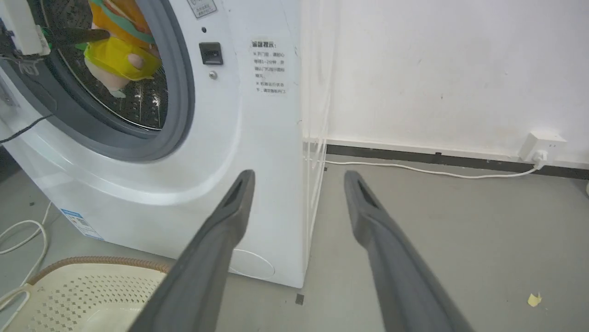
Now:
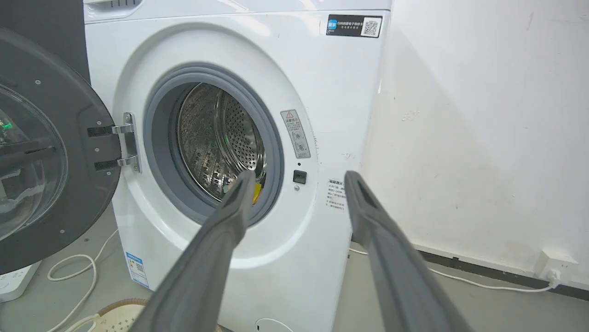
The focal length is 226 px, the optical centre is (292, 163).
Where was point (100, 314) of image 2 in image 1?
[31, 283]
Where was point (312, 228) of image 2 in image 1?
[249, 134]
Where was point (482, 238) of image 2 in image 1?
[467, 127]
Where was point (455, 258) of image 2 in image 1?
[438, 153]
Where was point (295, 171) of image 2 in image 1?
[202, 46]
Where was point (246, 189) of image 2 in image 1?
moved
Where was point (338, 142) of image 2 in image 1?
out of view
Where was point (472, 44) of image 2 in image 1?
out of view
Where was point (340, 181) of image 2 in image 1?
[270, 41]
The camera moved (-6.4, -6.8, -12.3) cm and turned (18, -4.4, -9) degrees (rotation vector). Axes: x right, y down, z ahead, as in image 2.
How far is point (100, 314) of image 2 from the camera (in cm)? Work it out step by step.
In image 1: (31, 283)
Lens distortion: too large to triangulate
Depth by eye ≈ 45.9 cm
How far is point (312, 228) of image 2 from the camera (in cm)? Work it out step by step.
In image 1: (249, 134)
Lens distortion: small
Corrected for the turn = (249, 134) rotated by (-18, 4.4, 9) degrees = (266, 200)
Parallax in x = 266 - 312 = -46 px
Pixels from centre = 266 - 292 = -26 px
Depth = (focal length · move right - pixels from centre · move ahead) / parallax = (226 · (-6.4) - (-26) · (-12.3)) / (-46) = (-1446.4 - 319.8) / (-46) = -1766.2 / (-46) = 38.4 cm
